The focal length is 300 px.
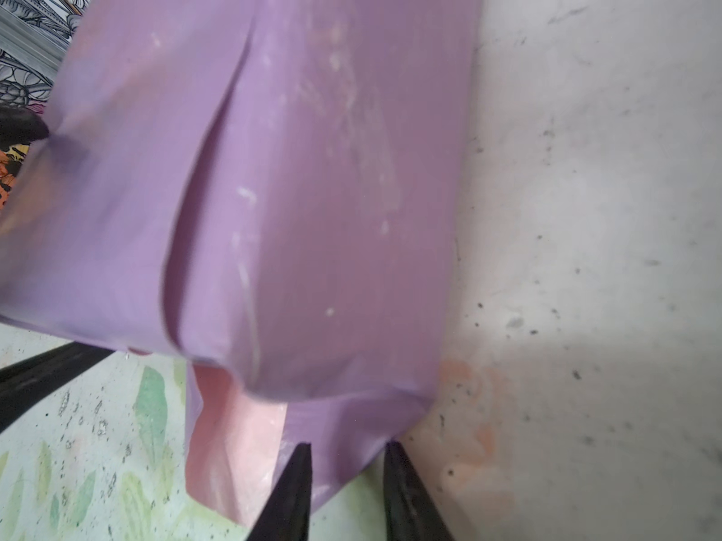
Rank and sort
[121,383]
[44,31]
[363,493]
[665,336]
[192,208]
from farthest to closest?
1. [44,31]
2. [121,383]
3. [363,493]
4. [665,336]
5. [192,208]

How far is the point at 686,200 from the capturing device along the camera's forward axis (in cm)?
8.1

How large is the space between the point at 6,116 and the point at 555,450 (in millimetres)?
189

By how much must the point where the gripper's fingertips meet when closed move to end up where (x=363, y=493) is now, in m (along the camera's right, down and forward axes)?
(0.006, 0.014, 0.006)

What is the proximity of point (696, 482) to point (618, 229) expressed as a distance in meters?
0.056

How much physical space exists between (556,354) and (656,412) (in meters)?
0.022

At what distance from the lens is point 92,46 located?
118 mm

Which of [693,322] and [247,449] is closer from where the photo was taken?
[693,322]

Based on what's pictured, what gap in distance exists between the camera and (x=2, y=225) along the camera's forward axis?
11.1 cm

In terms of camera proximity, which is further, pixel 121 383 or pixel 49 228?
pixel 121 383

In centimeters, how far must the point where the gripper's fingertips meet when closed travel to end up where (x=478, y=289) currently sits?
6.6

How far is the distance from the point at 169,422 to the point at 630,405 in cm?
19.0

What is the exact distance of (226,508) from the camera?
12.1 cm

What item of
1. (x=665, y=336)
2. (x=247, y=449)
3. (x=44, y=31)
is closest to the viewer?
(x=665, y=336)

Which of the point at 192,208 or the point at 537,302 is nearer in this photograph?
the point at 192,208

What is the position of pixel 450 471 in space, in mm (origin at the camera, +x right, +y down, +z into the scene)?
(26, 56, 88)

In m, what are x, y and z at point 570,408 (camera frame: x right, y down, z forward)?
(0.054, 0.034, 0.080)

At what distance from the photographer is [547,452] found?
7.9 cm

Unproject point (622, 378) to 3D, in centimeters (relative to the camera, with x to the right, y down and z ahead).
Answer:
(6.4, 2.5, 7.7)

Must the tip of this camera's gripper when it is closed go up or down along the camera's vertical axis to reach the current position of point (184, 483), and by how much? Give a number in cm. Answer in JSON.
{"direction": "down", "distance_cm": 4.1}

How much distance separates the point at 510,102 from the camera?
0.360ft

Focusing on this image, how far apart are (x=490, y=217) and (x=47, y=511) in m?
0.328

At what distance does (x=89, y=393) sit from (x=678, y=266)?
1.022ft

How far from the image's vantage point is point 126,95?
0.088 m

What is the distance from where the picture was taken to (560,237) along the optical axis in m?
0.091

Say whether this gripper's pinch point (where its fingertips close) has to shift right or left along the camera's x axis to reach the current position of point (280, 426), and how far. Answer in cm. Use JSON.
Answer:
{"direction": "left", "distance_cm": 2.7}

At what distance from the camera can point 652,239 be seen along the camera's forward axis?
0.082 metres
